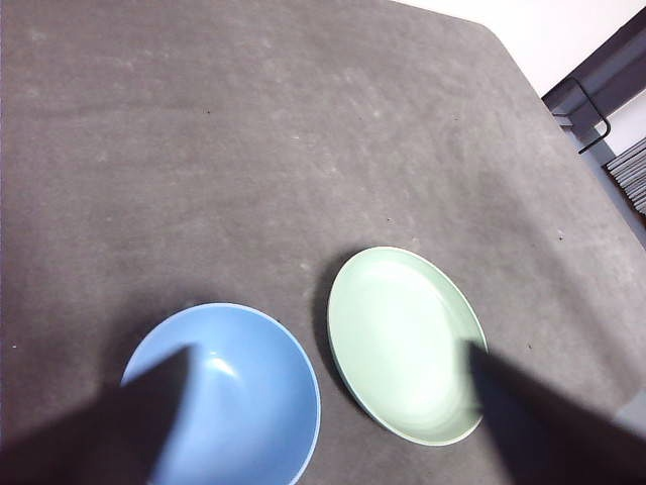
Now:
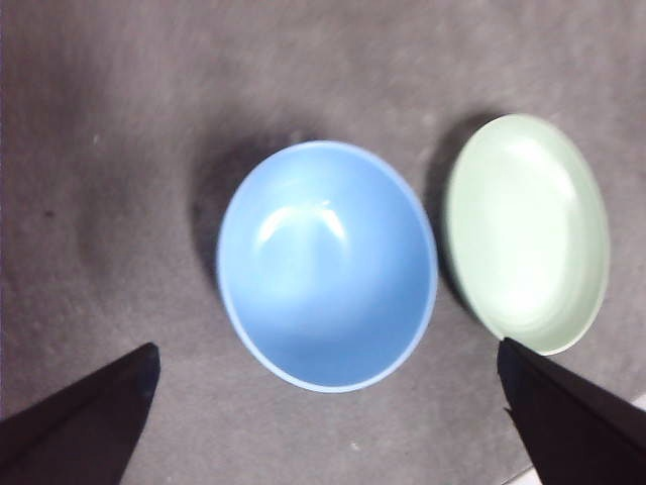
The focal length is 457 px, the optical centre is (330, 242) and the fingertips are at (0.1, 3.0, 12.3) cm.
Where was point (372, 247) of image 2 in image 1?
[265, 383]
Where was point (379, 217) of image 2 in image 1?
[266, 356]
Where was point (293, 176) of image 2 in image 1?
[184, 338]
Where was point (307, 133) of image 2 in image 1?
[199, 300]
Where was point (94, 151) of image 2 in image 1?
[13, 357]
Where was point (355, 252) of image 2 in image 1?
[249, 392]
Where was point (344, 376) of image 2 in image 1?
out of view
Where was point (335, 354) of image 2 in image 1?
out of view
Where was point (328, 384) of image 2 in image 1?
out of view
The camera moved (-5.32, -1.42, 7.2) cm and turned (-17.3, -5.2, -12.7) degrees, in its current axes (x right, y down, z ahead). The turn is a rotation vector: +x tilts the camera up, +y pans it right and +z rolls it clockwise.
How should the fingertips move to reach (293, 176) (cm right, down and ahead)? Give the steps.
Same point in image 1: (184, 338)
Lens distortion: small
With the camera's turn undone = (184, 338) rotated by (17.3, 5.2, 12.7) degrees = (228, 170)
Shift in x = 228 − 293 = -65 px
Pixels from centre = 228 − 330 = -102 px
Depth = (focal length × move right − pixels from centre × move ahead) / shift = (457 × (-5.32) − (-102) × 7.2) / (-65) = (-2431.24 − (-734.4)) / (-65) = -1696.84 / (-65) = 26.1 cm
Right of the camera = (x − centre x) × depth / focal length = (293 − 330) × 26.1 / 457 = -2.1 cm
Down from the camera = (y − centre y) × depth / focal length = (176 − 242) × 26.1 / 457 = -3.8 cm
Offset = (right, down, depth) − fingertips = (-2.1, -3.8, 26.1) − (0.1, 3.0, 12.3) = (-2.2, -6.8, 13.8) cm
Would closing now pinch that exact spot? no
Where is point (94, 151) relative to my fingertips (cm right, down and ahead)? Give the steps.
Same point in image 1: (13, 357)
Lens distortion: small
With the camera's turn undone = (13, 357) rotated by (17.3, 5.2, 12.7) degrees = (71, 152)
Shift in x = 71 − 94 = -23 px
Pixels from centre = 71 − 330 = -259 px
Depth = (focal length × move right − pixels from centre × move ahead) / shift = (457 × (-5.32) − (-259) × 7.2) / (-23) = (-2431.24 − (-1864.8)) / (-23) = -566.44 / (-23) = 24.6 cm
Right of the camera = (x − centre x) × depth / focal length = (94 − 330) × 24.6 / 457 = -12.7 cm
Down from the camera = (y − centre y) × depth / focal length = (151 − 242) × 24.6 / 457 = -4.9 cm
Offset = (right, down, depth) − fingertips = (-12.7, -4.9, 24.6) − (0.1, 3.0, 12.3) = (-12.8, -7.9, 12.3) cm
Would closing now pinch that exact spot? no
